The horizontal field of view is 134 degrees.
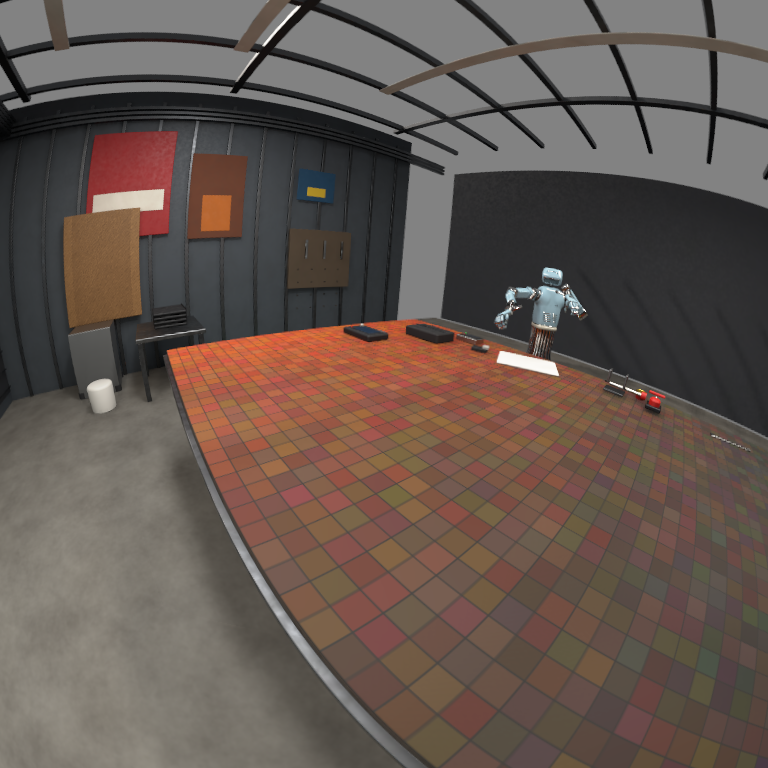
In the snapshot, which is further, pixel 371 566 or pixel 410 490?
pixel 410 490

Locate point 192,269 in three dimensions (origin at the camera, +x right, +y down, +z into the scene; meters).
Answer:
(-2.779, -1.662, 3.996)

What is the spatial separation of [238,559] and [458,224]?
8.914 meters

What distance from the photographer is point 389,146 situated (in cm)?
517.0

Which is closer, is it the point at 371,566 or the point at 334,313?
the point at 371,566

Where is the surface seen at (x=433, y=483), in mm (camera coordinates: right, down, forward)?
(158, 317, 1005)

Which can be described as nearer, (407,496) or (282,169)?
(407,496)

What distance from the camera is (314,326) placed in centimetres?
569.2

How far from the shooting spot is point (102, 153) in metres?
2.375

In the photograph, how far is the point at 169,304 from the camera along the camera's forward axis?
3.939 metres

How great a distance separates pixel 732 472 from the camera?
972mm

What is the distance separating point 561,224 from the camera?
5.972m

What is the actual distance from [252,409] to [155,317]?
284.6 centimetres

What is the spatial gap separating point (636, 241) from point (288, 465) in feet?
23.979

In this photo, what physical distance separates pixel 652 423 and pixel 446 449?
1414 mm

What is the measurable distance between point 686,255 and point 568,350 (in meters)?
3.484

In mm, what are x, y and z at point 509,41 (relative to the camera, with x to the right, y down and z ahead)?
(1278, -3489, 1829)

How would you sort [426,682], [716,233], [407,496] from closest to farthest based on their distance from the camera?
[426,682] < [407,496] < [716,233]

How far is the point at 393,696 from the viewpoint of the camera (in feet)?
1.285

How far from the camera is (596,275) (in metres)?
5.682

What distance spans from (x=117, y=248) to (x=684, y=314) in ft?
31.031

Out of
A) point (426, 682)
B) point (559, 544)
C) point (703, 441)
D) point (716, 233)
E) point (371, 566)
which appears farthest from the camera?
point (716, 233)

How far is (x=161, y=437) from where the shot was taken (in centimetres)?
253.0
